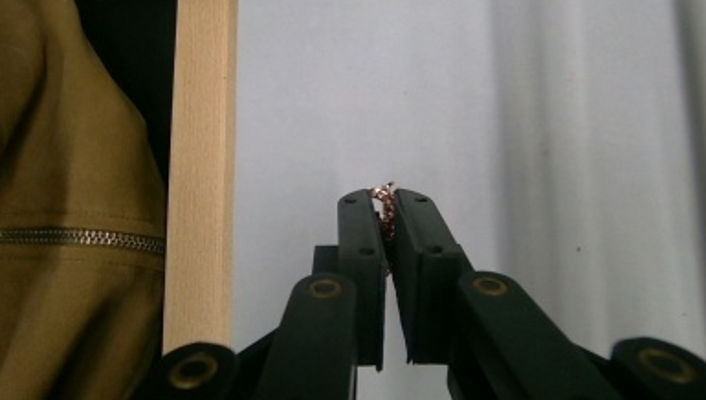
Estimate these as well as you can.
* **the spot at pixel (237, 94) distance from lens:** 15.5 cm.
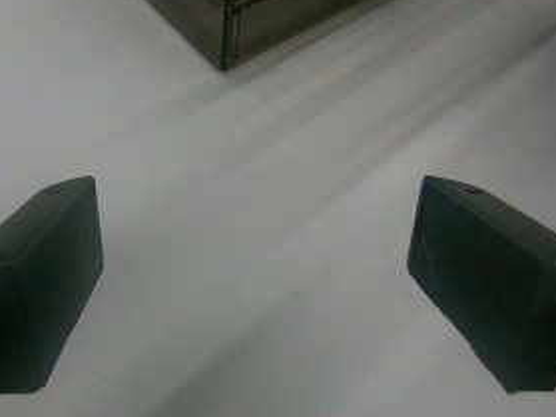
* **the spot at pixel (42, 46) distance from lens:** 20.6 cm.
